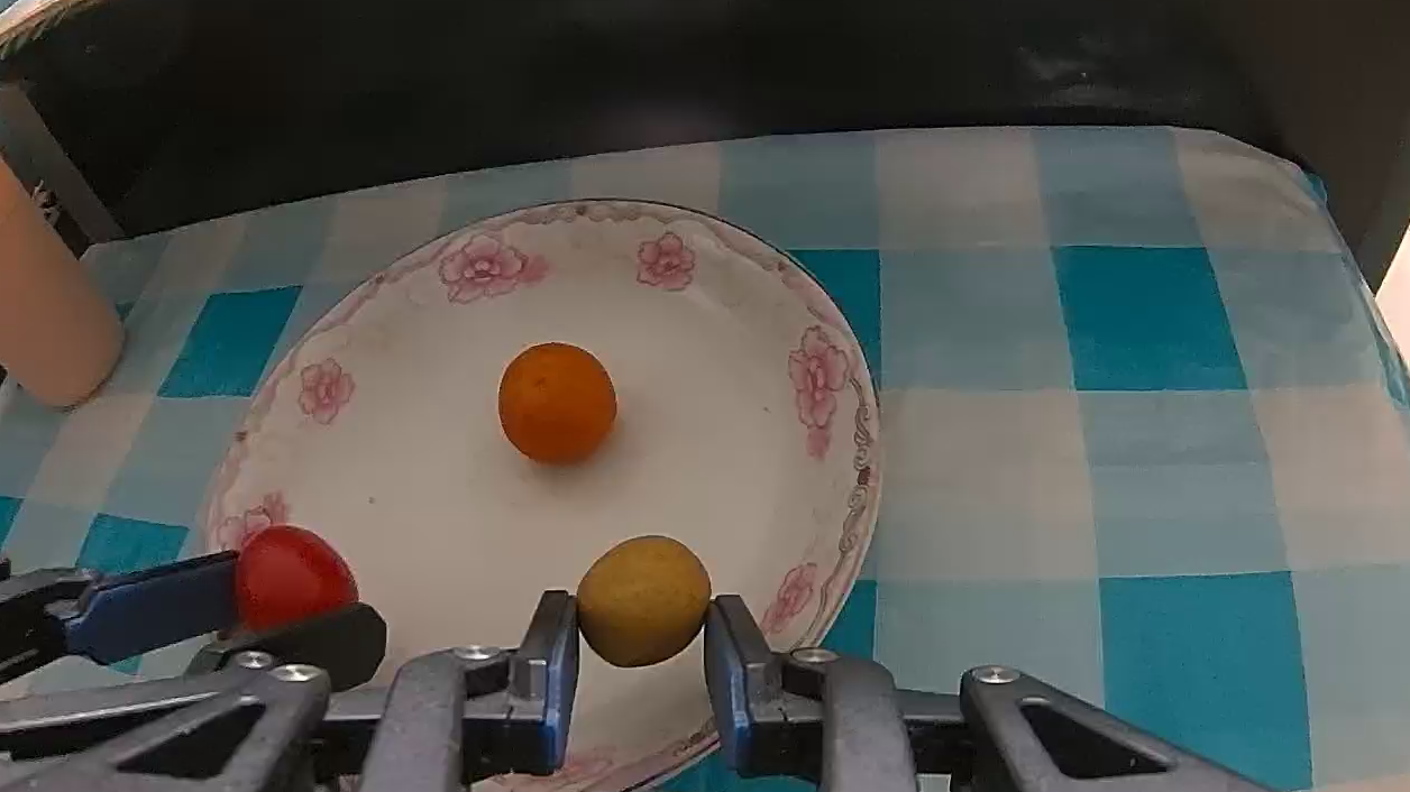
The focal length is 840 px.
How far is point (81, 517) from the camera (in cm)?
27.7
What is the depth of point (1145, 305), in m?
0.22
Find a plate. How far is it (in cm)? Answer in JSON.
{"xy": [742, 444], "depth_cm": 21.6}
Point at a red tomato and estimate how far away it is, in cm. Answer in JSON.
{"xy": [287, 576], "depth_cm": 17.8}
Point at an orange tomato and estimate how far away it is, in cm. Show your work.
Position in the image: (556, 394)
Opposite edges: (557, 342), (557, 463)
Size in pixels = 463 - 342 = 121 px
Real size ≈ 3.2 cm
Depth = focal length × real size / size in pixels = 840 × 3.2 / 121 = 22.2 cm
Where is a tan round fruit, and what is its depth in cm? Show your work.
Position in the image: (642, 596)
Opposite edges: (594, 650), (692, 552)
Size in pixels = √((692 - 594)² + (650 - 552)²) = 139 px
Real size ≈ 2.3 cm
Depth = focal length × real size / size in pixels = 840 × 2.3 / 139 = 13.9 cm
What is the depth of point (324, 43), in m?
0.27
